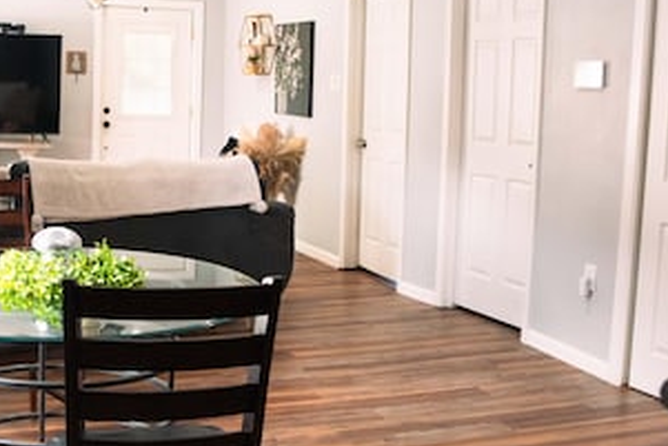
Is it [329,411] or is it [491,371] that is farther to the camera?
[491,371]

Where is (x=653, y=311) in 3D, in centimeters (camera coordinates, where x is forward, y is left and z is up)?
(473, -142, -39)

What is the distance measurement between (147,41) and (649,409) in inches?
251

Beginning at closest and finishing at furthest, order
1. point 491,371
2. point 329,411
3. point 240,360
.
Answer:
point 240,360, point 329,411, point 491,371

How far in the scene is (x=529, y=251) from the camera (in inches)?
220

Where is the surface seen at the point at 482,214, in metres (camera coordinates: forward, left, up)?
(5.98, -0.85, 0.05)

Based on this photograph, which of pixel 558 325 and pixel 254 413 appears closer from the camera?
pixel 254 413

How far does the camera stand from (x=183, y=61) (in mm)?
9623

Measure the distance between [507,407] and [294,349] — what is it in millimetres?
1161

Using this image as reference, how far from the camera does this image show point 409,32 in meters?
6.43

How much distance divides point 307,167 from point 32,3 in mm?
3123

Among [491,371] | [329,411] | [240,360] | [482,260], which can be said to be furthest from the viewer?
[482,260]

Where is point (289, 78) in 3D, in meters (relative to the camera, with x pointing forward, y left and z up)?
(8.14, 0.36, 1.17)

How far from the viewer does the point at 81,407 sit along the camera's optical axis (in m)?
2.04

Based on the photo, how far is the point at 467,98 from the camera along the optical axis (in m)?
6.09

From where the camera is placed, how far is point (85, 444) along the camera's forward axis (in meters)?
2.07

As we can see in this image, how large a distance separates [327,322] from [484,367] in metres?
1.04

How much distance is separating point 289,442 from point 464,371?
1.37 m

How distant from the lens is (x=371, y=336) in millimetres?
5476

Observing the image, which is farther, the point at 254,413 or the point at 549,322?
the point at 549,322

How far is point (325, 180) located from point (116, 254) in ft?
14.6

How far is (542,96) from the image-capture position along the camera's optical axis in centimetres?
532

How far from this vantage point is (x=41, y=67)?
346 inches
